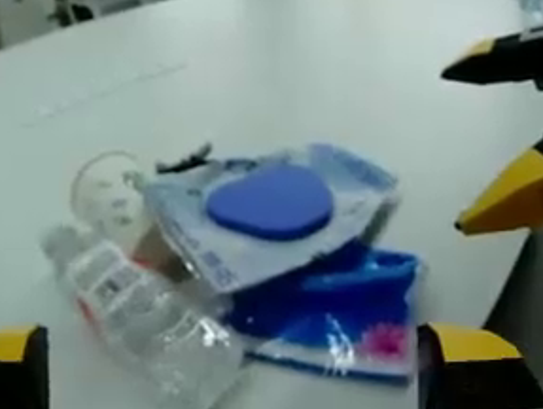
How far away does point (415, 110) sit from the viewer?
1.630 ft

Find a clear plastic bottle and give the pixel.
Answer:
[148,319]

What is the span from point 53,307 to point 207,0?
1.078 metres

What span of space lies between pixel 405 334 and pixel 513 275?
0.121m

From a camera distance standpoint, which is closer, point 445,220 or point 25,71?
point 445,220

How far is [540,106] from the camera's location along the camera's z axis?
51.2cm

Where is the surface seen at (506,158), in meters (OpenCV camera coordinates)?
(0.273, -0.046, 0.406)

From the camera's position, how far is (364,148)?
0.424 meters

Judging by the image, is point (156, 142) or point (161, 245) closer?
point (161, 245)

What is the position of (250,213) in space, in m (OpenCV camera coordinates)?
(-0.014, 0.006, 0.281)

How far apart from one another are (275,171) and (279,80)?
28.7 centimetres

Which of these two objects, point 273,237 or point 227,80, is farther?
point 227,80

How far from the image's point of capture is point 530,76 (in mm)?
217

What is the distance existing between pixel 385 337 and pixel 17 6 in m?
3.164

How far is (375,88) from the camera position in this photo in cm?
55.3

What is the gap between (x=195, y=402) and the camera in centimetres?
20.9

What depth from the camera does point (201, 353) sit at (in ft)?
0.705

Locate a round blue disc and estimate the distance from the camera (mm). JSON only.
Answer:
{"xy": [271, 205], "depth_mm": 294}

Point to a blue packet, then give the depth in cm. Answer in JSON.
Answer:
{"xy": [343, 319], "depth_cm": 24.6}

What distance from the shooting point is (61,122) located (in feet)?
1.607

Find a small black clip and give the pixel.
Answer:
(184, 163)
